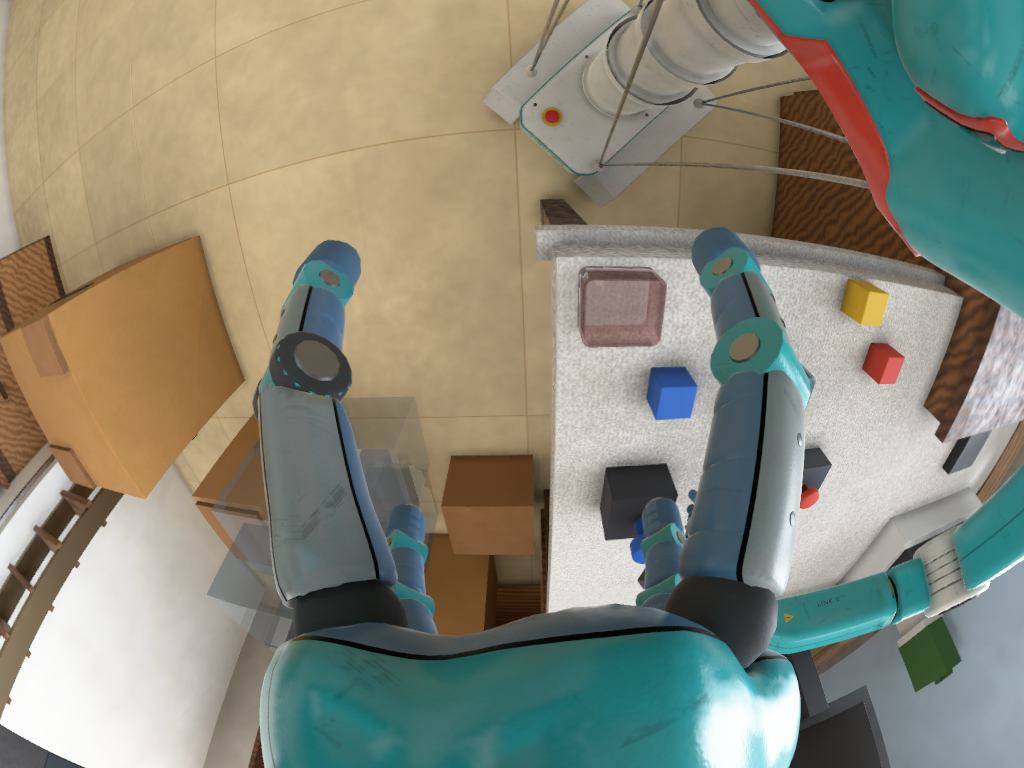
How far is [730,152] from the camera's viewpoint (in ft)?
3.17

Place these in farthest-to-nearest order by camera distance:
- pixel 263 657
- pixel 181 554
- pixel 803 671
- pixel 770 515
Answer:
pixel 263 657 → pixel 181 554 → pixel 803 671 → pixel 770 515

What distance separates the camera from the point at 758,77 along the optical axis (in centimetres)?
81.5

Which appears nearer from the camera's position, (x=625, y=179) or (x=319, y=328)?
(x=319, y=328)

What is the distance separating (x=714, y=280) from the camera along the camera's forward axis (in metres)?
0.08

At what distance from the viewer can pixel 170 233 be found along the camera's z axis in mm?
1100

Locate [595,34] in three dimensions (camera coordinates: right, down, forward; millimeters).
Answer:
(211, -883, 722)

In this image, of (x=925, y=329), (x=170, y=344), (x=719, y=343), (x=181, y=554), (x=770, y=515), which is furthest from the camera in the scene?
(x=181, y=554)

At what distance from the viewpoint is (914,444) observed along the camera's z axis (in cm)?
58.0

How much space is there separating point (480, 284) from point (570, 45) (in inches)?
30.39

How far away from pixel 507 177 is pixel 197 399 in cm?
133.0

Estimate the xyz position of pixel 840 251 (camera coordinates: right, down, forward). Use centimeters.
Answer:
(51.3, -20.7, 45.2)

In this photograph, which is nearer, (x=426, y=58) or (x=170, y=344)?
(x=426, y=58)

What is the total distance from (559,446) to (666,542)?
0.45 metres

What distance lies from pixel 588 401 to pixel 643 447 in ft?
0.41

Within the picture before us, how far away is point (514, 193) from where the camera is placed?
108.6cm

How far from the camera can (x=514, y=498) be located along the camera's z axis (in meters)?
1.42

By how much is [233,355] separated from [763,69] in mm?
2209

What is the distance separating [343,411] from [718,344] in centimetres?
6.6

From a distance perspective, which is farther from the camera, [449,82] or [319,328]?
[449,82]

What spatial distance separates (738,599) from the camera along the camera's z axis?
37 mm

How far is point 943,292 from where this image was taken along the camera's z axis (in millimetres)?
396

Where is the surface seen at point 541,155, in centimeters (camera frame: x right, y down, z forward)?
(8.5, -65.9, 102.2)
